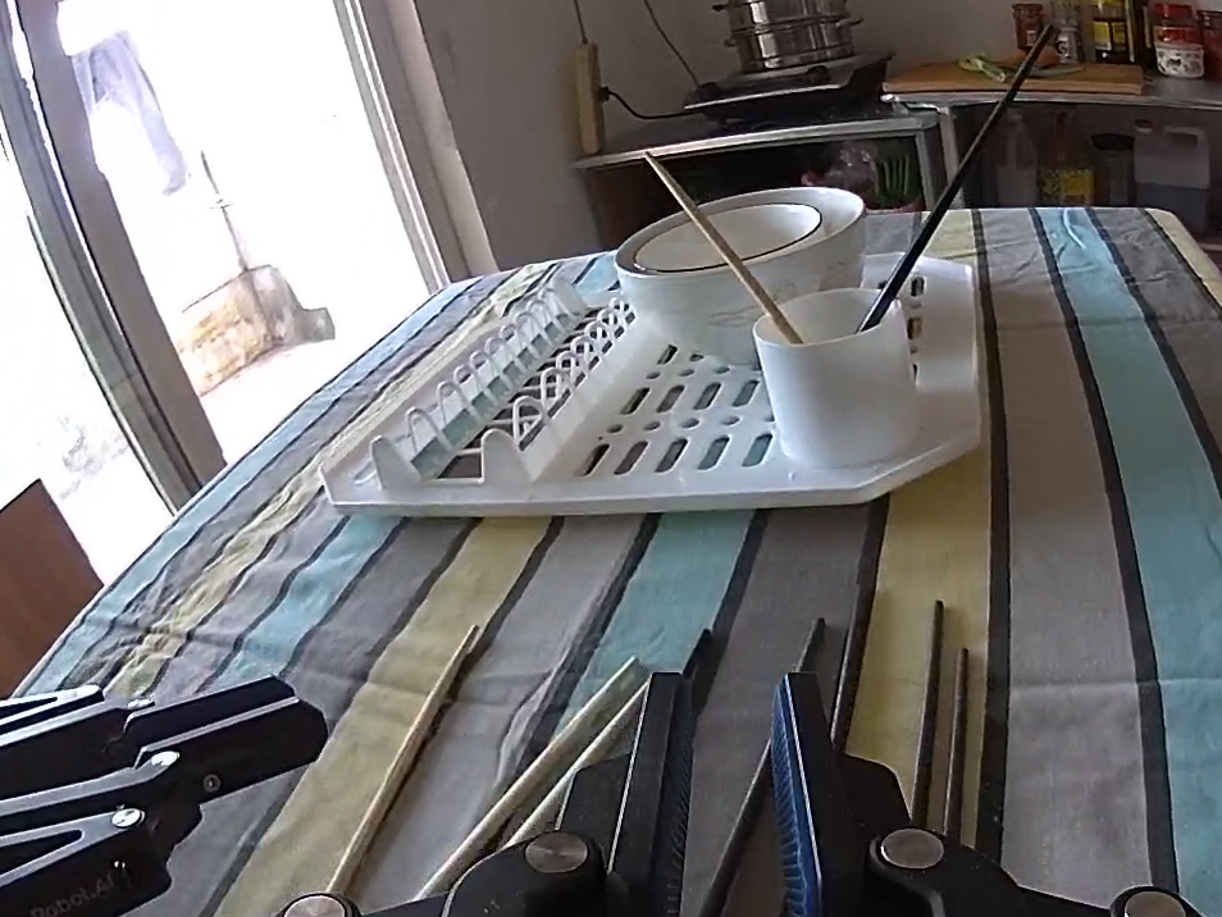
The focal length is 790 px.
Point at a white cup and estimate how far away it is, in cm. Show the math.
Location: (840, 389)
Endpoints: (769, 395), (910, 362)
Apparent size = sqrt((910 - 769)^2 + (395 - 362)^2) = 145 px
Actual size: about 6.3 cm
Distance = focal length * actual size / apparent size = 790 * 6.3 / 145 = 34.3 cm
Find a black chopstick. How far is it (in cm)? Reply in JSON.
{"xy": [890, 291], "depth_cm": 33.6}
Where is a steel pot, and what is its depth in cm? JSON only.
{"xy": [790, 19], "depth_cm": 128.6}
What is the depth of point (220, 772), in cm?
16.0
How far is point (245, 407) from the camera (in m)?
2.910
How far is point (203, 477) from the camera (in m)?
1.028
